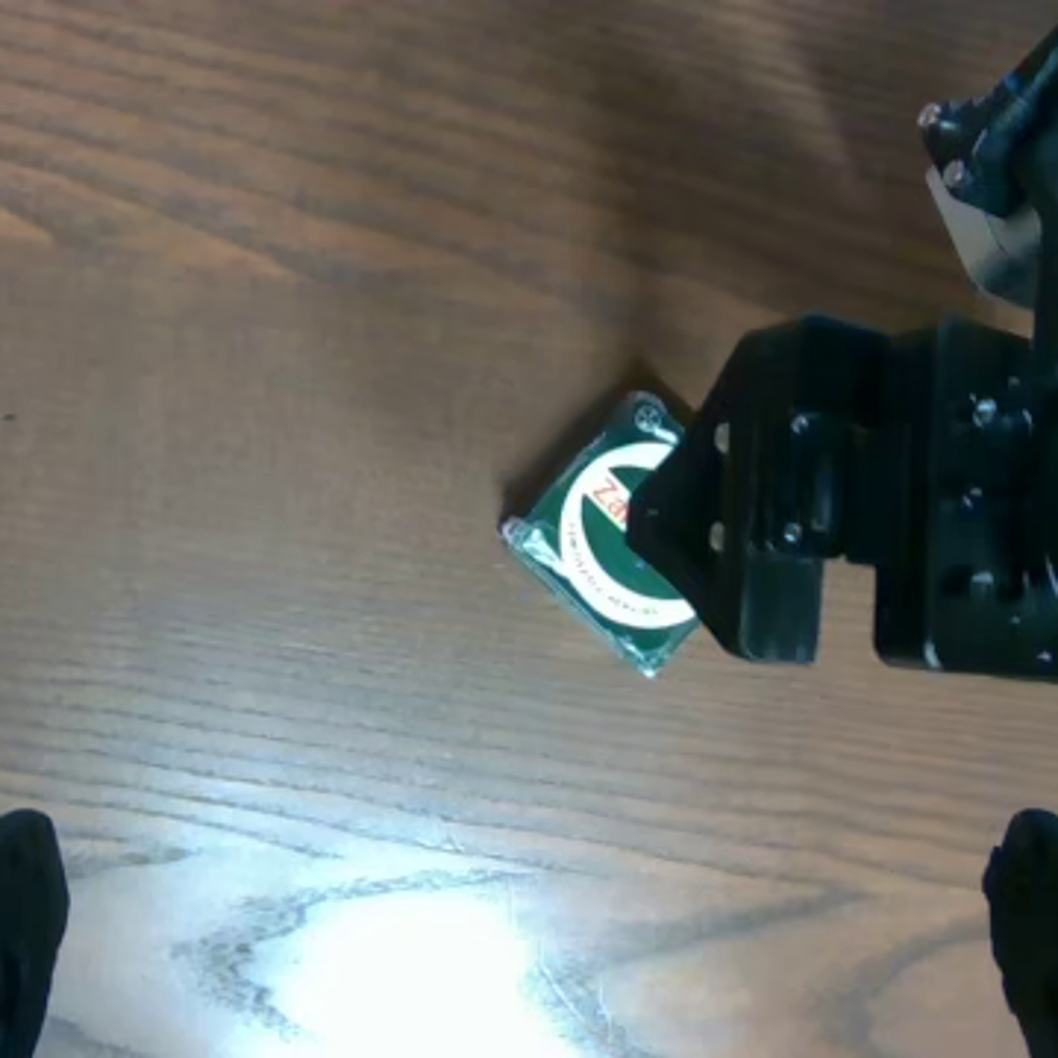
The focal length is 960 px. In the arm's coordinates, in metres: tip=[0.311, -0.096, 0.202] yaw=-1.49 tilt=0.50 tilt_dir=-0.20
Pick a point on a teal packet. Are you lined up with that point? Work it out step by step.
Teal packet: pixel (562, 539)
Going straight down, the gripper lands at: (421, 649)
Error right in the picture ≈ 0.041 m
Error up in the picture ≈ 0.036 m
Picture right, in the arm's axes = (cos(yaw), sin(yaw)) = (cos(-1.49), sin(-1.49)) = (0.081, -0.997)
Picture up, in the arm's axes = (-sin(yaw), cos(yaw)) = (0.997, 0.081)
Move = error right · picture right + error up · picture up = 0.041 · (0.081, -0.997) + 0.036 · (0.997, 0.081) = (0.039, -0.038) m
Goal = tip + move = (0.311, -0.096) + (0.039, -0.038) = (0.350, -0.134) m
Length of the move = √(0.039² + (-0.038)²) = 0.054 m
Lined up (within 0.02 m)? 0.054 ≥ 0.02, so no
